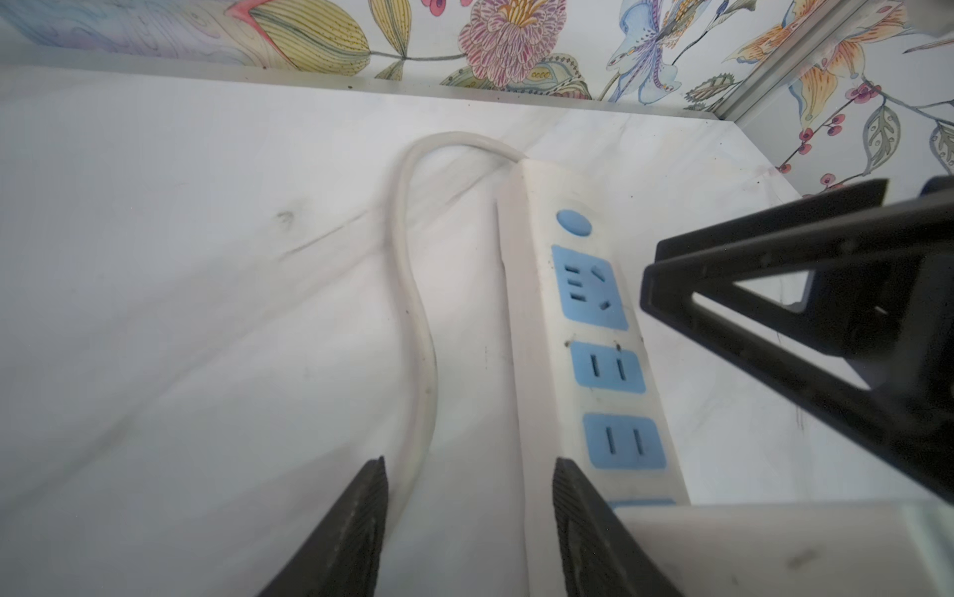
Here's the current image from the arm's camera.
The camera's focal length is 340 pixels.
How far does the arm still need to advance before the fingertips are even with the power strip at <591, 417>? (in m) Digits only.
0.016
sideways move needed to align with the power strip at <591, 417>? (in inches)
1.5 right
